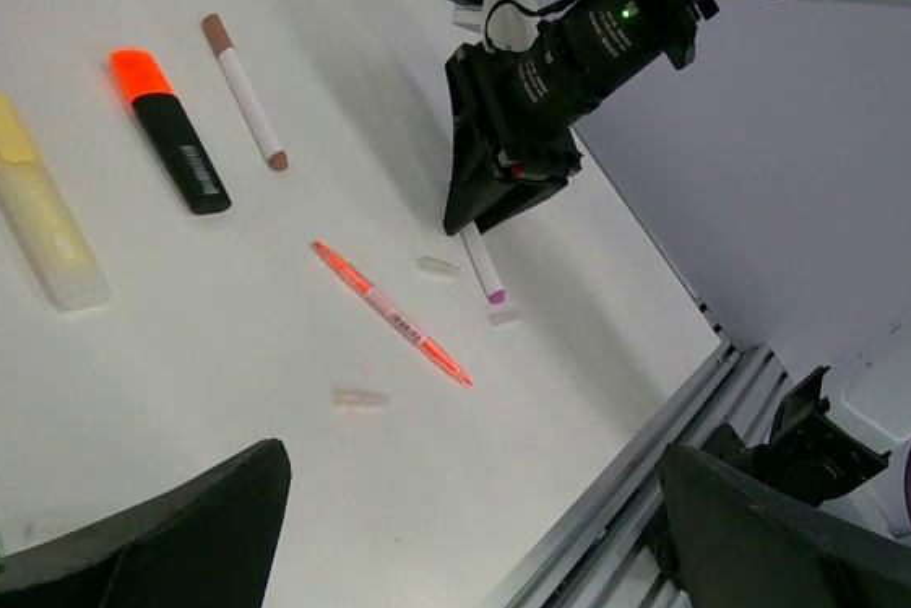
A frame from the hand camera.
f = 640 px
Input: Tearing strips off a print of this image starting at its top, which of the orange-red pen at (340, 265) or the white pen at (270, 147) is torn away first?
Output: The white pen
Input: Suppose a toy car drives from the white pen at (270, 147) straight to the photo's right side. Does it have to cross the middle of the photo?
Output: Yes
Input: From the camera's view, to which side is the gripper displaced from the orange-red pen at (340, 265), left or right?
Output: Right
